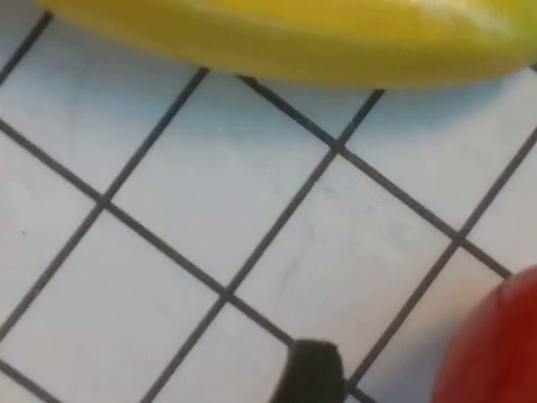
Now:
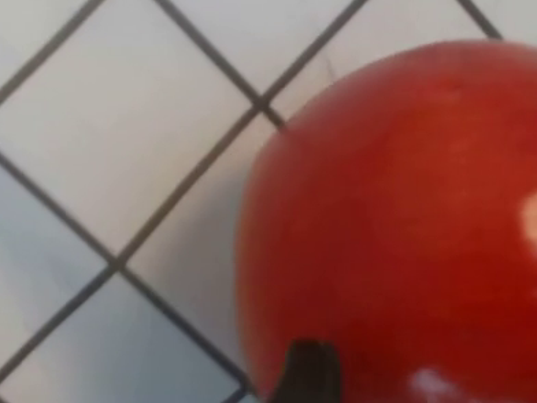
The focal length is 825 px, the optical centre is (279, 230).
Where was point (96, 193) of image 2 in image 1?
out of view
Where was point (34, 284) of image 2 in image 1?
out of view
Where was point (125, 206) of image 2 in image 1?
out of view
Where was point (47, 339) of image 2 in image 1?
out of view
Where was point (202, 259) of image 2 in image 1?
out of view
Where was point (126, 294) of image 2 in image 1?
out of view
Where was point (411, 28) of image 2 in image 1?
out of view
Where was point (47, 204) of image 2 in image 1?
out of view
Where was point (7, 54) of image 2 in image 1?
out of view
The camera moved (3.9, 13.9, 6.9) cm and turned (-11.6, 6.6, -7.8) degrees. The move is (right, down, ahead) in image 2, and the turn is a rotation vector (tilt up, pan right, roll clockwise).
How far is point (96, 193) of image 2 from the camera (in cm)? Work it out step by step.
Same point in image 1: out of view, so can't triangulate
Estimated depth ~ 17.9 cm
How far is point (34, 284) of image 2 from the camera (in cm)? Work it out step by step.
Same point in image 1: out of view, so can't triangulate
Estimated depth ~ 18.1 cm
